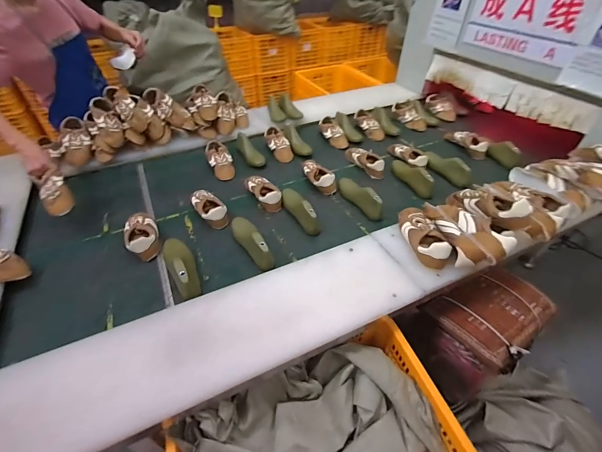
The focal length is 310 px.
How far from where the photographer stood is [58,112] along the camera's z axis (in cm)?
124.5

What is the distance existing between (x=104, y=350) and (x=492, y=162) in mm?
1547

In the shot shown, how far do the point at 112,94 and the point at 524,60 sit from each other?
172.0 cm

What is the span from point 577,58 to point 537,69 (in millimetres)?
141

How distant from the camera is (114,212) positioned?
3.529ft

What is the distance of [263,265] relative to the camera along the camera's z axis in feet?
2.903

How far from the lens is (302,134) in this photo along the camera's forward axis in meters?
1.558

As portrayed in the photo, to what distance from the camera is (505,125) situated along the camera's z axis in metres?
1.512

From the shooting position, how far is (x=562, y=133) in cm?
127.5

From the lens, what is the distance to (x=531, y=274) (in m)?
1.877

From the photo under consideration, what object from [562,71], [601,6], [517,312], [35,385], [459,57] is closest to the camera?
[35,385]

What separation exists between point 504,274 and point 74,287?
1289mm

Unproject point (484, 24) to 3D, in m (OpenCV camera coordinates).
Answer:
(0.831, -0.916, 1.400)

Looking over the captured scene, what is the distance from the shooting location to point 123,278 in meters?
0.862

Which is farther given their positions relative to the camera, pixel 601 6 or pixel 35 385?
pixel 601 6

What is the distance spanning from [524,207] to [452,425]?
569 millimetres

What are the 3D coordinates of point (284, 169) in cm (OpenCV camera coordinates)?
(-7.3, -24.3, 131.6)

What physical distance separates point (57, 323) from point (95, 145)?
31.07 inches

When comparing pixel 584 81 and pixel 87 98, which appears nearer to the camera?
pixel 584 81

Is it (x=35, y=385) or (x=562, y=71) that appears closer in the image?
(x=35, y=385)

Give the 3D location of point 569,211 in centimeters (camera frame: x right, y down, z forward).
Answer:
(81.0, -4.4, 93.7)

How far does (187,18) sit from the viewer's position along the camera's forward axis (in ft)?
4.795

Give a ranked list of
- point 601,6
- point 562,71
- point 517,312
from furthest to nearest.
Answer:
point 562,71, point 601,6, point 517,312
